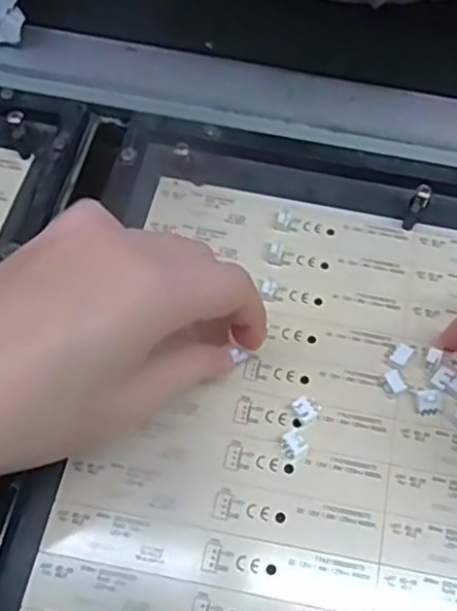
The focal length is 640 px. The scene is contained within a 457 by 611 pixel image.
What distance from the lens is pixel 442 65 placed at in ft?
1.33

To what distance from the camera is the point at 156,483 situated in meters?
0.26

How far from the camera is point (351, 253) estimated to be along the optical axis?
0.31 meters

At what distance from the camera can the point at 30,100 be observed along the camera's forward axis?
0.34 meters

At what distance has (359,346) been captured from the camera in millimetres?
287

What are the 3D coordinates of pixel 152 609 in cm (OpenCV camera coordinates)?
(-2.9, 11.5, 23.9)

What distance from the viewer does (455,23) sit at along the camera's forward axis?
1.295 ft

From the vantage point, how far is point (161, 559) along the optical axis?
246 mm

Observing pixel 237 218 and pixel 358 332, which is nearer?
pixel 358 332

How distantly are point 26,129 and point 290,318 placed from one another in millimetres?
166

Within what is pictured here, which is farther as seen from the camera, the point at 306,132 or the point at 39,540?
the point at 306,132

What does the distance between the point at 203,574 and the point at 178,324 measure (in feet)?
0.33

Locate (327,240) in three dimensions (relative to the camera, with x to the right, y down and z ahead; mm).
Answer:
(49, -32, 315)

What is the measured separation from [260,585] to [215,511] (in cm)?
3.3

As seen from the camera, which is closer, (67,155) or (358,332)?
(358,332)

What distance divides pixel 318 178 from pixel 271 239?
45mm

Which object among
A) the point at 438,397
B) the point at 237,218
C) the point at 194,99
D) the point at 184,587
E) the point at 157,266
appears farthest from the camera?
the point at 194,99

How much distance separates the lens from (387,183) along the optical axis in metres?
0.33

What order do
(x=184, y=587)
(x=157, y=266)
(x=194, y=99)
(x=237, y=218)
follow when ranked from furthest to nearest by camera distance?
1. (x=194, y=99)
2. (x=237, y=218)
3. (x=184, y=587)
4. (x=157, y=266)

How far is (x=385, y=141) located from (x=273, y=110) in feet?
0.20

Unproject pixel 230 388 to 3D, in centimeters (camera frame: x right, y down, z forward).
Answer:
(0.1, 3.6, 27.8)

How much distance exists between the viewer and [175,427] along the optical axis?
271mm
